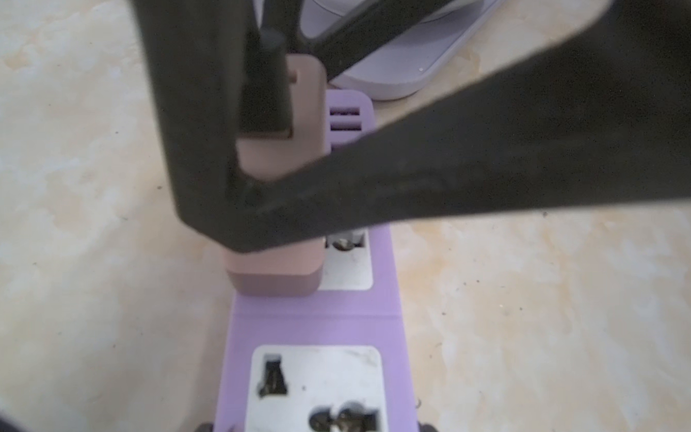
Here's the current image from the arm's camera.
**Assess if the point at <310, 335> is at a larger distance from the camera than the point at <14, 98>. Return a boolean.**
False

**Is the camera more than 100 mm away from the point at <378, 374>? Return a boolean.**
False

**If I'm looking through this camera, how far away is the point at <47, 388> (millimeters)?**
93

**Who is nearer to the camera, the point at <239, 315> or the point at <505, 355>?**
point at <239, 315>

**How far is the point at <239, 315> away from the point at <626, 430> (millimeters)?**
125

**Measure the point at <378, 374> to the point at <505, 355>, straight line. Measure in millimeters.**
66

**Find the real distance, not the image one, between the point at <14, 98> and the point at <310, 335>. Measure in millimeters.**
201

